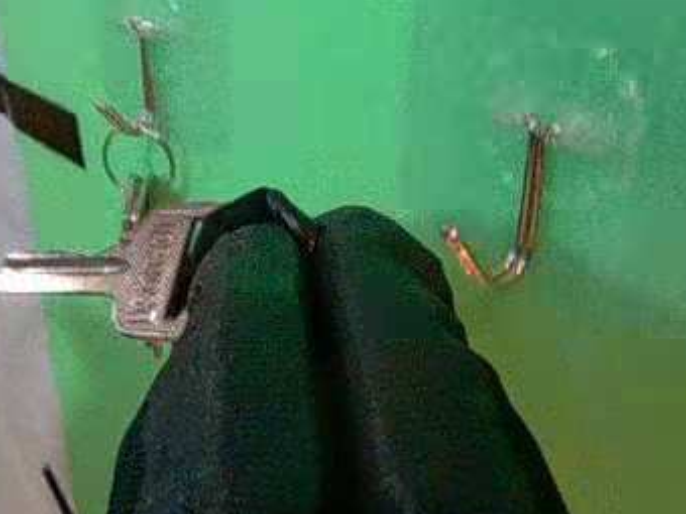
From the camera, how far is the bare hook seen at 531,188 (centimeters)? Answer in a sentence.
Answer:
Along the camera's viewing axis, the bare hook seen at 531,188 is 12.2 centimeters out.
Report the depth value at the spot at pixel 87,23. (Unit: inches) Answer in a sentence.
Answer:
The depth of the spot at pixel 87,23 is 7.7 inches.
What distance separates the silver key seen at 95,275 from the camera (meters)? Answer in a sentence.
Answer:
The silver key seen at 95,275 is at a depth of 0.119 meters.
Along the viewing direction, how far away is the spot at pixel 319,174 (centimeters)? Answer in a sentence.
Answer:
The camera sees the spot at pixel 319,174 at a depth of 15.5 centimeters.
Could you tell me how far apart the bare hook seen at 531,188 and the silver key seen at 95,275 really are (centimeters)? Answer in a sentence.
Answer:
From the bare hook seen at 531,188 to the silver key seen at 95,275 it is 6.5 centimeters.
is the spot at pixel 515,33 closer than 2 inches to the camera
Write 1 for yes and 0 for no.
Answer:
0
